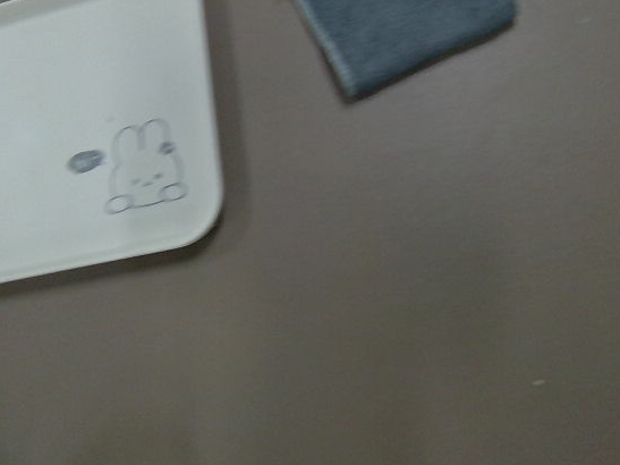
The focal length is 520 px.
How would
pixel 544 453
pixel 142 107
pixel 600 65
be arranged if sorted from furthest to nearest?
pixel 142 107 > pixel 600 65 > pixel 544 453

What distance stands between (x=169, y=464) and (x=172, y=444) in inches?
0.49

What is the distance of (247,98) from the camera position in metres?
0.369

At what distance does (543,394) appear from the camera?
0.998 feet

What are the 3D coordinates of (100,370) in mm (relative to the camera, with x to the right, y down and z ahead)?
(-142, 94, 354)

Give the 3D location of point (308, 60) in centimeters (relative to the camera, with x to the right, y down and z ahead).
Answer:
(-0.1, -12.0, 36.5)

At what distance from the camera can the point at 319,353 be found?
0.331 meters

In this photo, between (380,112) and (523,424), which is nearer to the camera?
(523,424)

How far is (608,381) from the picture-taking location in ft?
0.983

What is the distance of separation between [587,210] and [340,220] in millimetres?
149

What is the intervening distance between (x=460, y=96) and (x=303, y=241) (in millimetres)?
139

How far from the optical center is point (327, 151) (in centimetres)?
35.2

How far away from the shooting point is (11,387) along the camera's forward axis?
0.363 metres

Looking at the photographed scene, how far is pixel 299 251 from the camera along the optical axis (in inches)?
13.54

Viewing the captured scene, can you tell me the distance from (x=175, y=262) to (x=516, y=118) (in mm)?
243

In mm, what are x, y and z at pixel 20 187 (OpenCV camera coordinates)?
(-216, -34, 388)

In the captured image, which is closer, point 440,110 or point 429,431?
point 429,431

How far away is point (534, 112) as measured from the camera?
0.333 metres

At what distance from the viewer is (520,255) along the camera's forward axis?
0.320m

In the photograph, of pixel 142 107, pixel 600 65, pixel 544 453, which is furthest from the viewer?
pixel 142 107

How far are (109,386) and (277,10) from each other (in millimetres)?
287

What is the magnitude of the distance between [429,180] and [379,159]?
3.5cm

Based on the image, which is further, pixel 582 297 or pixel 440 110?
pixel 440 110
